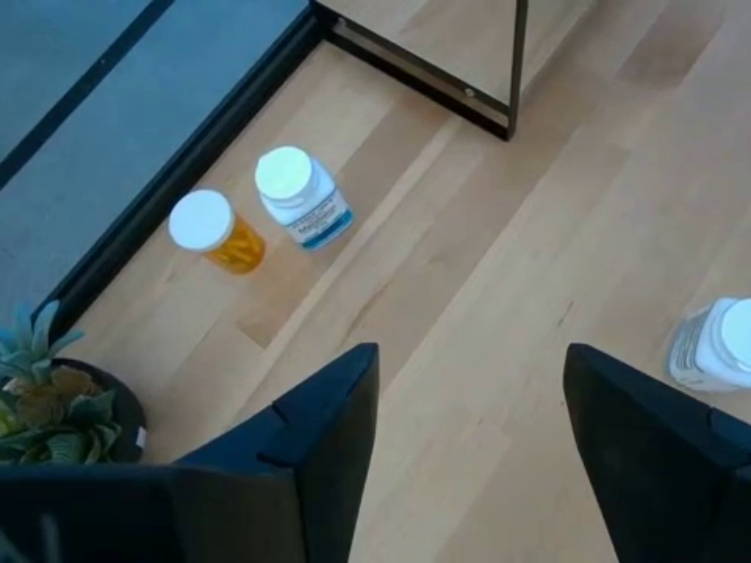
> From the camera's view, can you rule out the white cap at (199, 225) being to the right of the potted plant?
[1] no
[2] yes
1
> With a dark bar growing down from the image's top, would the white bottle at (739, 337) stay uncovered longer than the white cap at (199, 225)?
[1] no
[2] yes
2
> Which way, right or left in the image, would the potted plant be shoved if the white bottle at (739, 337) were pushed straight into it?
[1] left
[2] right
1
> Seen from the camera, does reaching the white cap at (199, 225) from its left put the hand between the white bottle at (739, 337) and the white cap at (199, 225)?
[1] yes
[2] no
2
